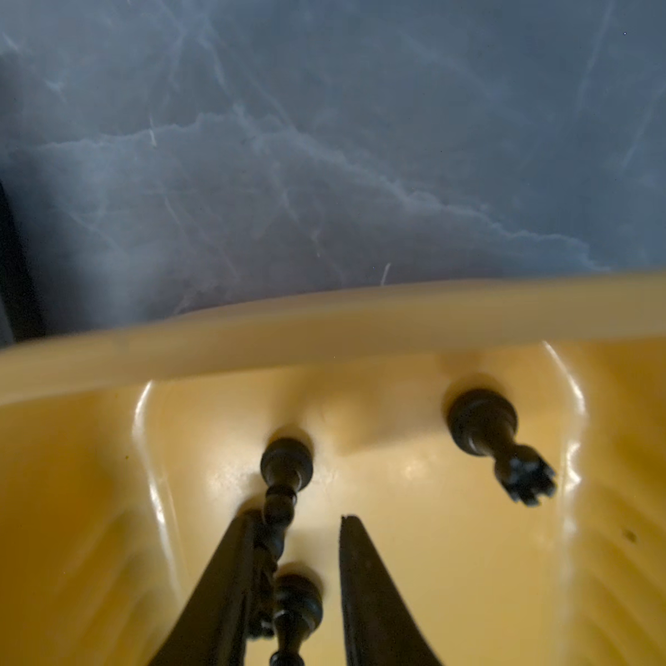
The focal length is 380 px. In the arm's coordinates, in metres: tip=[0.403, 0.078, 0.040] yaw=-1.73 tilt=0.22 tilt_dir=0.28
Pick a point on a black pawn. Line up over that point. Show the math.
Black pawn: at (296, 603)
Going straight down, the gripper lands at: (292, 518)
Gap right in the picture ~ 0.000 m
Gap up in the picture ~ -0.037 m
Picture right, in the arm's axes = (cos(yaw), sin(yaw)) = (cos(-1.73), sin(-1.73)) = (-0.159, -0.987)
Picture up, in the arm's axes = (-sin(yaw), cos(yaw)) = (0.987, -0.159)
Move = gap right * picture right + gap up * picture up = 0.000 * (-0.159, -0.987) + (-0.037) * (0.987, -0.159) = (-0.037, 0.006) m
Goal = tip + move = (0.403, 0.078) + (-0.037, 0.006) = (0.366, 0.084) m
Distance to move = sqrt((-0.037)**2 + 0.006**2) = 0.037 m
Lined up to begin with (within 0.02 m)? 0.037 >= 0.02, so no
